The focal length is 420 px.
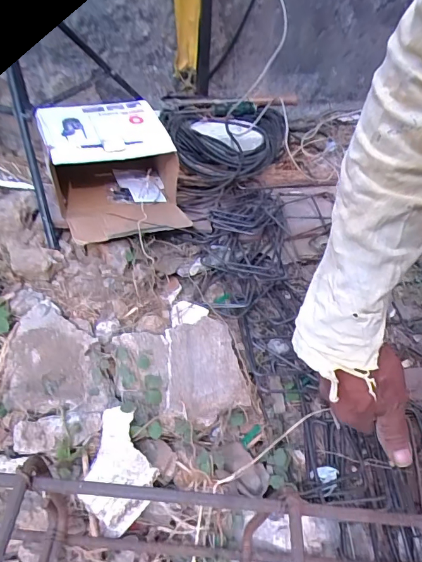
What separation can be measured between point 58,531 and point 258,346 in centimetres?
35.3

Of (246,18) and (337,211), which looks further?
(246,18)

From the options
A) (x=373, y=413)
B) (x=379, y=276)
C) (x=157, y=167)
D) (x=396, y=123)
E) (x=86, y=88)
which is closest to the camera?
(x=396, y=123)

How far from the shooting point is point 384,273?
314mm

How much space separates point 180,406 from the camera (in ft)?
1.696

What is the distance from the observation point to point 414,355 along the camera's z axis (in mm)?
666

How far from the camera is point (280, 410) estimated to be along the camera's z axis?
0.572 meters

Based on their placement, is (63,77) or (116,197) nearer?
(116,197)

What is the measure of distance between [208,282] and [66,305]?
25.8cm

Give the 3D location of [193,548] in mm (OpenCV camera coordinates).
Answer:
(-16, 252, 391)

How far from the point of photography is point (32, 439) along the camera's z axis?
48.0 cm

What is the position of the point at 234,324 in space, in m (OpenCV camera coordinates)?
(0.037, 0.069, 0.653)

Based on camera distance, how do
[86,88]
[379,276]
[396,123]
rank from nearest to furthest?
[396,123]
[379,276]
[86,88]

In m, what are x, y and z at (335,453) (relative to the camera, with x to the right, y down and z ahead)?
(0.161, 0.222, 0.536)

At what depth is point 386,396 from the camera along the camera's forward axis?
13.94 inches

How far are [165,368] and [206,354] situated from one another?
0.067 metres

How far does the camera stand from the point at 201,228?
805mm

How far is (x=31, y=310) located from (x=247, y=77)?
888 mm

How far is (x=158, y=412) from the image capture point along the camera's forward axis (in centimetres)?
51.3

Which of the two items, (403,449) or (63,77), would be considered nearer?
(403,449)

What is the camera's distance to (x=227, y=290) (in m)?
0.740

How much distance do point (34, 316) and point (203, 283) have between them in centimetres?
30.1

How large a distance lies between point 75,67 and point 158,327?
735 millimetres
